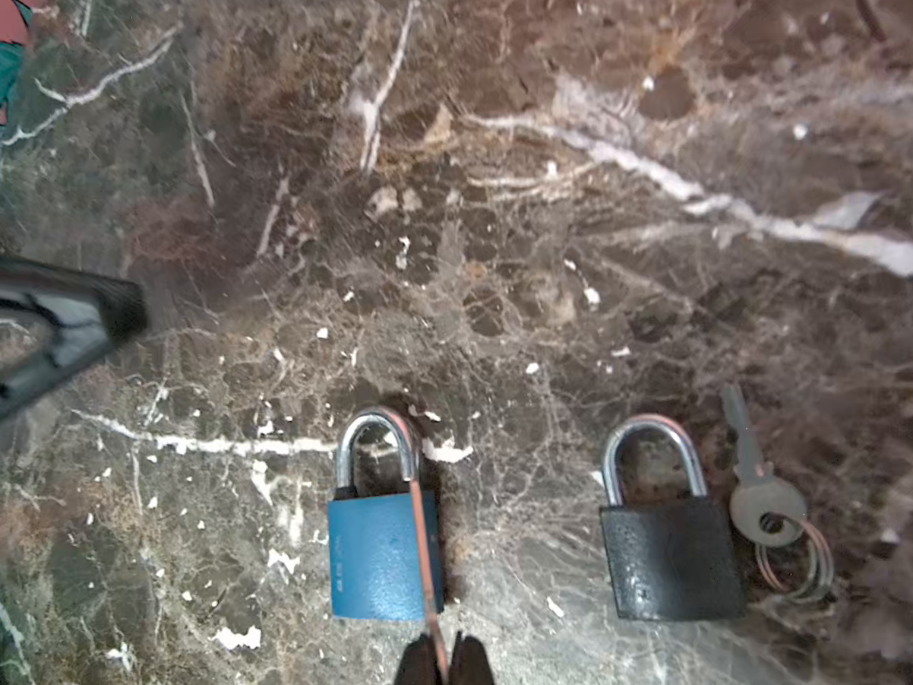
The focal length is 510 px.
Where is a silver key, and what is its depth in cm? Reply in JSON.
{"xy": [764, 495], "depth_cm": 13.2}
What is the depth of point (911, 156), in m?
0.126
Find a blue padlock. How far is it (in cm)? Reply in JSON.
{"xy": [379, 577], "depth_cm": 17.7}
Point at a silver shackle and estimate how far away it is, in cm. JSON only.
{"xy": [648, 422], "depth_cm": 14.3}
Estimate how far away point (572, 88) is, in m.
0.176
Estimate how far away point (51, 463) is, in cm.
35.3
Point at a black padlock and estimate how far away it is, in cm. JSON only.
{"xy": [668, 542], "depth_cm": 13.4}
